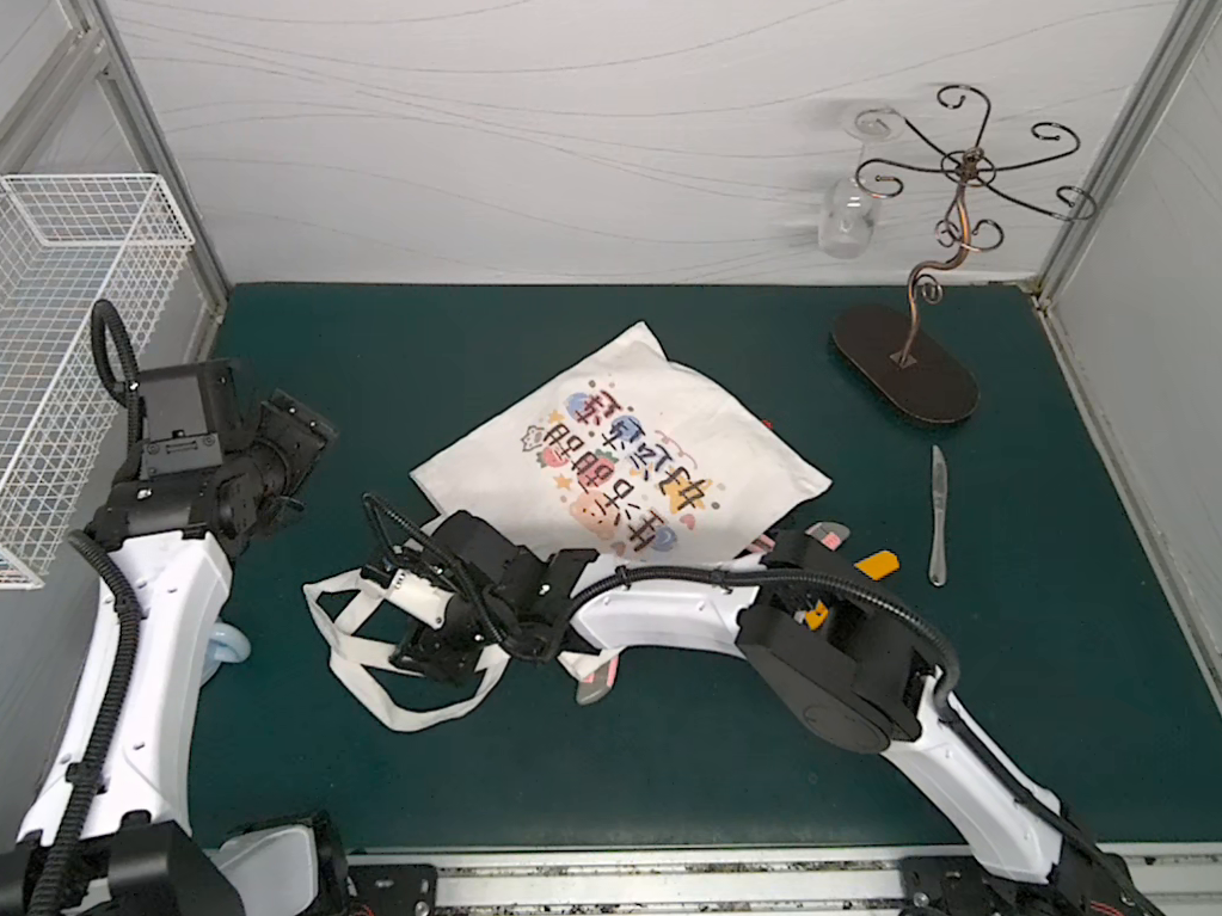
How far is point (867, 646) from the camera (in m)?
0.57
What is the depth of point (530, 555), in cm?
76.9
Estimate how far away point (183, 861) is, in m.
0.40
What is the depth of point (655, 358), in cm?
114.2
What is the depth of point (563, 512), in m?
1.00
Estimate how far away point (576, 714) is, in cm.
86.1
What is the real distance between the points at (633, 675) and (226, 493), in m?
0.48
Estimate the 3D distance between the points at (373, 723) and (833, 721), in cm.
49.9
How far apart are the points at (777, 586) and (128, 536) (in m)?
0.41
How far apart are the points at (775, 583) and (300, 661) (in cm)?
53.0
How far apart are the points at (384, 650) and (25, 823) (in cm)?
48.5
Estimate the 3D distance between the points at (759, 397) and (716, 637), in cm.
54.8
